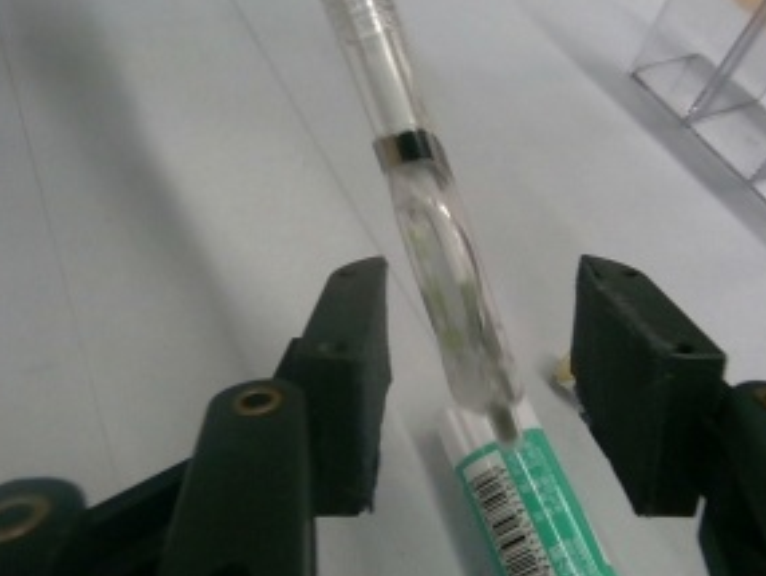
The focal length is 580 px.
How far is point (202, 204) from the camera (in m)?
0.192
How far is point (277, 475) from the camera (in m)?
0.056
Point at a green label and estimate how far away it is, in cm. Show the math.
Pixel: (547, 555)
Edges: (492, 550), (580, 506)
Size in the image = sqrt((580 - 492)**2 + (550 - 506)**2) = 98 px
Real size ~ 2.3 cm
Distance = focal length * real size / size in the image = 580 * 2.3 / 98 = 13.6 cm
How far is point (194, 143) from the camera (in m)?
0.208
